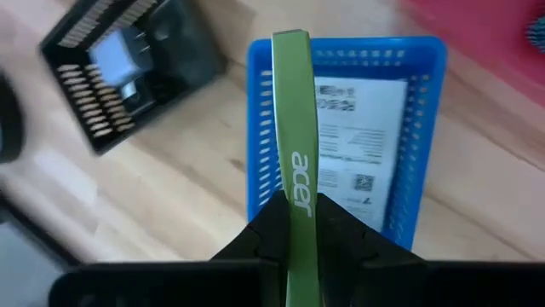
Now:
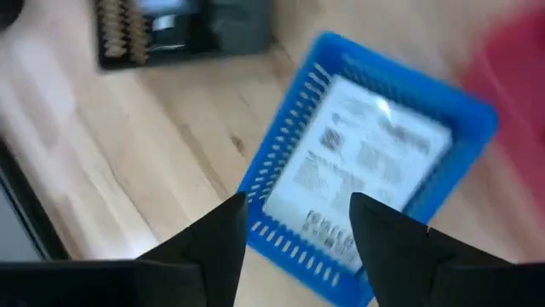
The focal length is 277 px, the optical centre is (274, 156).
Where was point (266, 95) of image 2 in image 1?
[242, 111]
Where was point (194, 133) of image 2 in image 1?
[199, 170]
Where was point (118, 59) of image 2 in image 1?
[108, 136]
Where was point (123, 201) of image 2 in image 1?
[168, 252]
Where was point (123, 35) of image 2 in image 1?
[104, 114]
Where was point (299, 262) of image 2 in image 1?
hidden
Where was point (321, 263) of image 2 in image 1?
hidden
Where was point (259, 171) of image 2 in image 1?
[259, 184]
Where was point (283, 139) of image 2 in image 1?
[268, 147]
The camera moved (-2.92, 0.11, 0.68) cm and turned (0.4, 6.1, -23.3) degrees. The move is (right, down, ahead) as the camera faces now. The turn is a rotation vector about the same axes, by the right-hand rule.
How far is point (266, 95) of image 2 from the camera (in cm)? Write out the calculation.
In image 1: (242, 111)
Lens distortion: small
Corrected for the turn = (242, 111) rotated by (-0.4, -6.1, 23.3) degrees = (233, 97)
Disparity in x = 233 - 266 = -33 px
Pixels from centre = 233 - 274 = -41 px
Depth = (focal length * move right - pixels from centre * move ahead) / disparity = (277 * (-2.92) - (-41) * 0.68) / (-33) = (-808.84 - (-27.88)) / (-33) = -780.96 / (-33) = 23.7 cm
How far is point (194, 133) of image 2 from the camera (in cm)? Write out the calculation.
In image 1: (199, 170)
Lens distortion: small
Corrected for the turn = (199, 170) rotated by (-0.4, -6.1, 23.3) degrees = (167, 134)
Disparity in x = 167 - 194 = -27 px
Pixels from centre = 167 - 274 = -107 px
Depth = (focal length * move right - pixels from centre * move ahead) / disparity = (277 * (-2.92) - (-107) * 0.68) / (-27) = (-808.84 - (-72.76)) / (-27) = -736.08 / (-27) = 27.3 cm
